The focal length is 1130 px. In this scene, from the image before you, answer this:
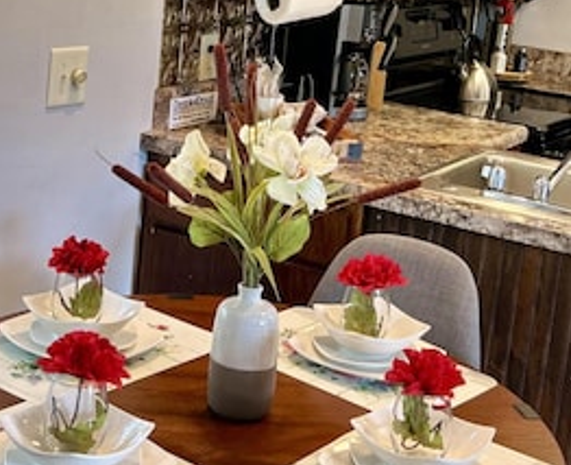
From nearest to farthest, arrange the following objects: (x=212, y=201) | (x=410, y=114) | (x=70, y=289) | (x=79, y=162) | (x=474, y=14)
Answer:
(x=212, y=201)
(x=70, y=289)
(x=79, y=162)
(x=410, y=114)
(x=474, y=14)

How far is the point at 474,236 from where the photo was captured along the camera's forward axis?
254 centimetres

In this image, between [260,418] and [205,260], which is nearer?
[260,418]

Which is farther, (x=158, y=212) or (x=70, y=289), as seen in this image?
(x=158, y=212)

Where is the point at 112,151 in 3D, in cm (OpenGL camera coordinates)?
(-43, 20, -276)

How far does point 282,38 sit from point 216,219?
175 centimetres

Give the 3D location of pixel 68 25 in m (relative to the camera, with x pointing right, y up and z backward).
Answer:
(-0.49, 0.47, -2.52)

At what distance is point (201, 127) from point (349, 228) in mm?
587

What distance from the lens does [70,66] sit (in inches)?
101

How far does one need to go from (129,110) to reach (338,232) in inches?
24.1

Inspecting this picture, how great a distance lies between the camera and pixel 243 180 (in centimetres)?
166

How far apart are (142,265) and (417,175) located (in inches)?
30.0

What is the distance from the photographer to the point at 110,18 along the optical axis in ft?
8.68

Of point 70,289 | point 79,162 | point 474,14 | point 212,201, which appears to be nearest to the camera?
point 212,201

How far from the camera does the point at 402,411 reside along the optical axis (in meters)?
1.62

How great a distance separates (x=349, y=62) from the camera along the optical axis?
3.48 m

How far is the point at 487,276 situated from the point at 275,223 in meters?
1.02

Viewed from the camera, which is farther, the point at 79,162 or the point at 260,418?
the point at 79,162

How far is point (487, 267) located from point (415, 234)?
185 millimetres

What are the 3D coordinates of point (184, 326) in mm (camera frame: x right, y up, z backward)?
(-185, -169, -2090)

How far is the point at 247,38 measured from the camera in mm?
3220

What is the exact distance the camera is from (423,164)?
115 inches

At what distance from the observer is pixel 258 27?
325cm
